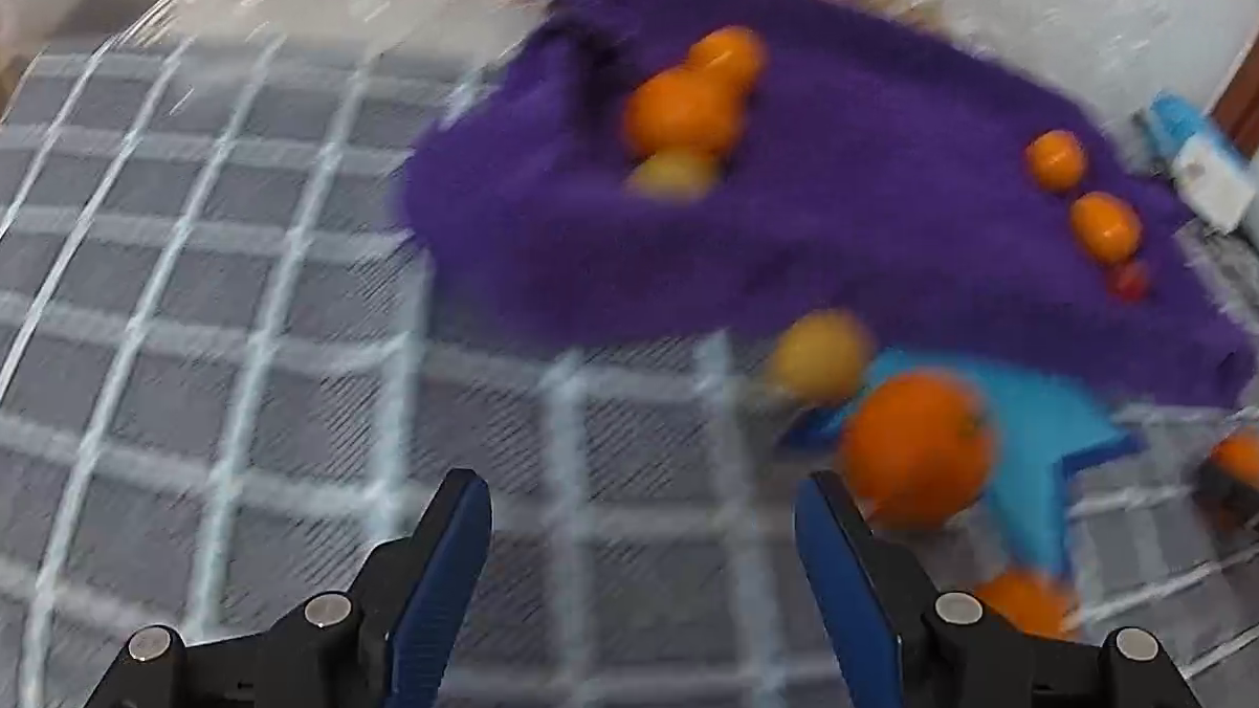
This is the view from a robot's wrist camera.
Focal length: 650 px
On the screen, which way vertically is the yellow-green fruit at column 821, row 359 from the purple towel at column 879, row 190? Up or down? Down
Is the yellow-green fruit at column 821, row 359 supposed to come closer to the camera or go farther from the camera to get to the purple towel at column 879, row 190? Farther
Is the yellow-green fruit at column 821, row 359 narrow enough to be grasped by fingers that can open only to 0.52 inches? No
